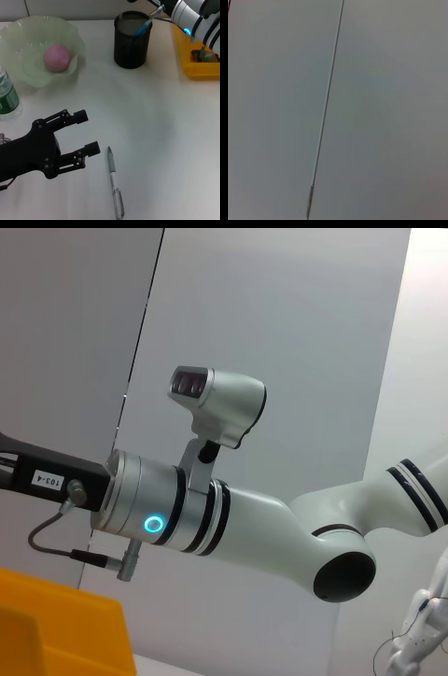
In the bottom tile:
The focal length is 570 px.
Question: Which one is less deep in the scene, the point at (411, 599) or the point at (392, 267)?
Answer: The point at (392, 267) is the nearer one.

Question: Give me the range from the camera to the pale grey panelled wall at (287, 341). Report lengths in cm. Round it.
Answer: Roughly 89 cm from the viewpoint.

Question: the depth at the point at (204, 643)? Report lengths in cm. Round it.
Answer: Its depth is about 84 cm.

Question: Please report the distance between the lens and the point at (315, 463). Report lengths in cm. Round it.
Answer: The point at (315, 463) sits about 85 cm away.

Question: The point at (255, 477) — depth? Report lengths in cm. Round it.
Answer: Estimated at 87 cm.

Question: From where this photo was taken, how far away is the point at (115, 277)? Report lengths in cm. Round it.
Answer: 84 cm from the camera.

